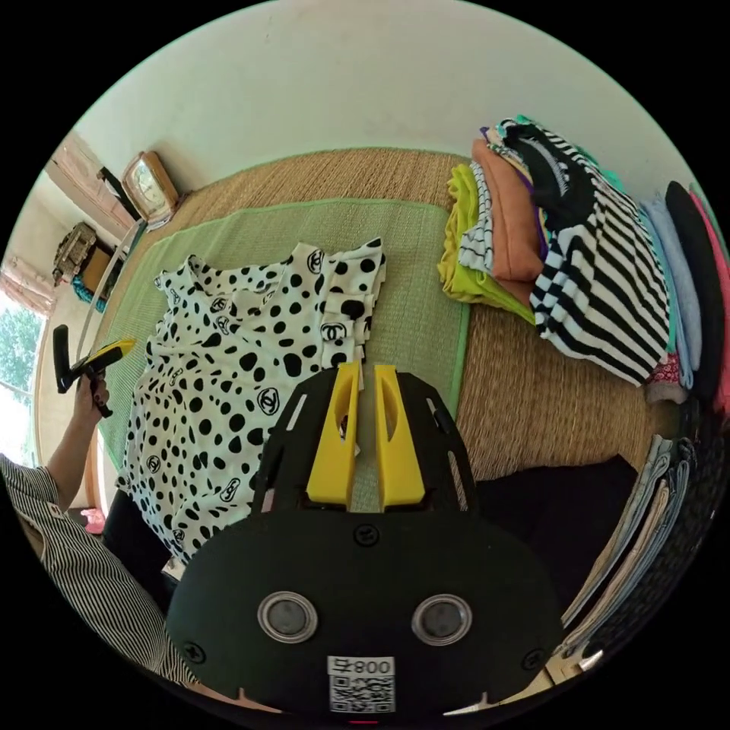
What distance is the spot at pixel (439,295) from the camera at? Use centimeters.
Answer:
26.5 centimeters
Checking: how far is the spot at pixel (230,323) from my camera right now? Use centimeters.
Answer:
29.5 centimeters
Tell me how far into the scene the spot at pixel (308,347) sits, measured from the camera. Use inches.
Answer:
10.7 inches
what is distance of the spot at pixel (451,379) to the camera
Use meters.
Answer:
0.243 meters
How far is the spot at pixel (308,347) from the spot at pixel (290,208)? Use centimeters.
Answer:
33.6 centimeters
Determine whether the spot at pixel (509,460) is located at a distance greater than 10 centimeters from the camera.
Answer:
yes
